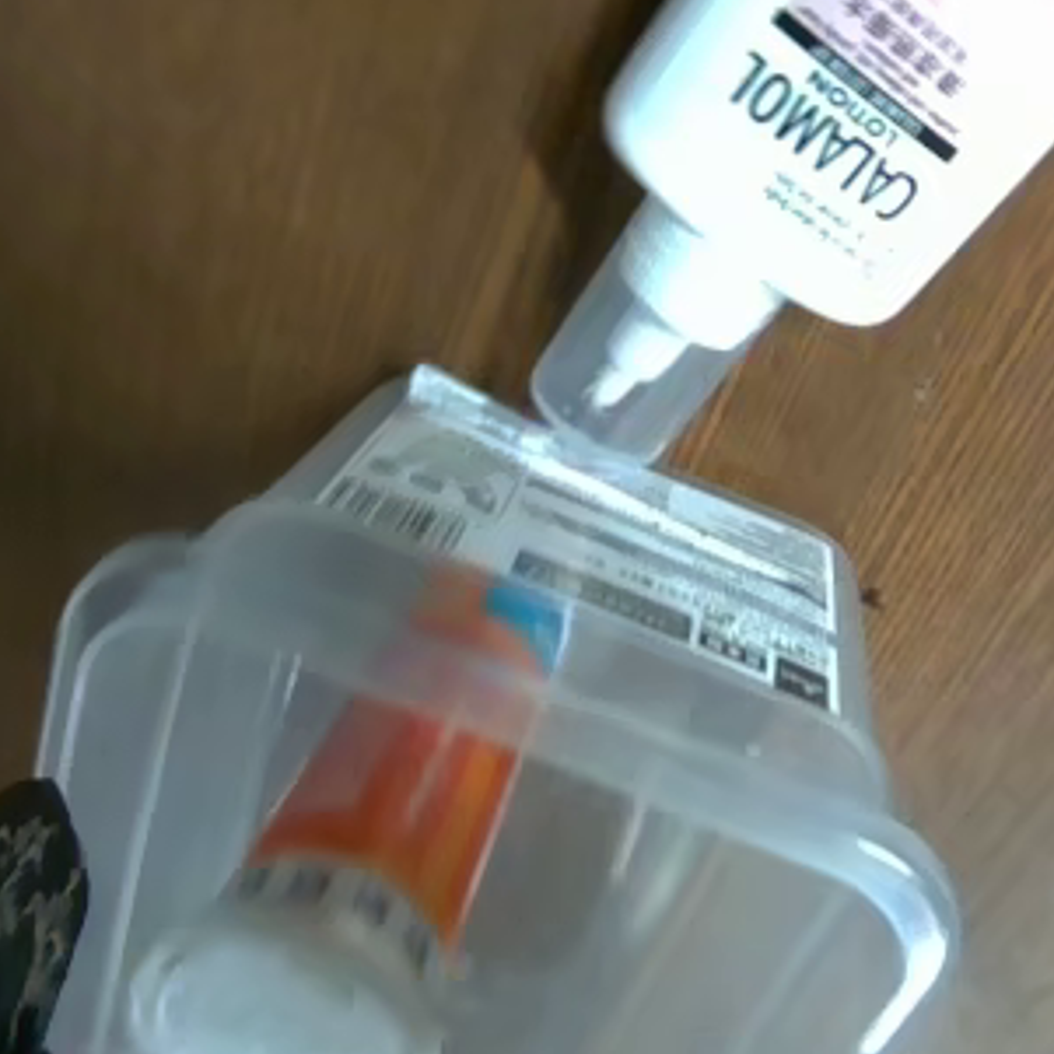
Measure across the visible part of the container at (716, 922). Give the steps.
True size ≈ 12.9 cm
Opposite edges: (47, 716), (866, 716)
Size in pixels = 866 - 47 = 819 px
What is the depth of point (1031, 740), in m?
0.258
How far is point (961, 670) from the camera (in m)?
0.253
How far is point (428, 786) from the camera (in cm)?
14.9
